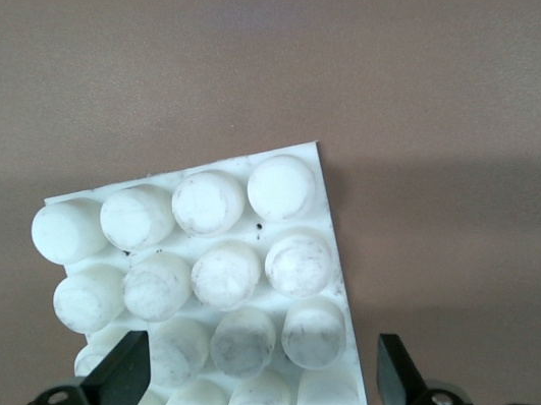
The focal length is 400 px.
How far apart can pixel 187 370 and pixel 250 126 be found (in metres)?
0.109

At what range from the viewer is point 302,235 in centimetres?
16.1

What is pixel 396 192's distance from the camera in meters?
0.168

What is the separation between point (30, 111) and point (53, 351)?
0.120m

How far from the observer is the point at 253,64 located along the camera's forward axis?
6.60 inches

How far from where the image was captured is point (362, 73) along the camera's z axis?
0.531ft

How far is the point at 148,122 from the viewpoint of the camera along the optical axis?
179 mm

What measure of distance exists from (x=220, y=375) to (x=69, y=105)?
0.144 metres

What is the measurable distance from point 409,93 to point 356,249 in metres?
0.071

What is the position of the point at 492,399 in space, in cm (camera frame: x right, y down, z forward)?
(10.4, 9.2, 17.8)

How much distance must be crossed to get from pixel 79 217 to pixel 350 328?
0.418 feet

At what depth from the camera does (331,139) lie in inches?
6.64

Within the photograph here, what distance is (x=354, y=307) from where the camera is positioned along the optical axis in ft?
0.596

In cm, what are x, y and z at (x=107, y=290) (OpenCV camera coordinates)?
(-7.1, 3.9, 17.7)

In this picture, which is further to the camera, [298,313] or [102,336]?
[102,336]

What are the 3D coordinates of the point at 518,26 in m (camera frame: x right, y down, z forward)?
(0.099, -0.070, 0.150)

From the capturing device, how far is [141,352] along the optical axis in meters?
0.148

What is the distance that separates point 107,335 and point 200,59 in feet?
0.441

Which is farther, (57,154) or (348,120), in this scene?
(57,154)

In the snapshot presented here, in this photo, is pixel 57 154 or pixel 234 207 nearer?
pixel 234 207

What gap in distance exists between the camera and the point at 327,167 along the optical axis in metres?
0.171
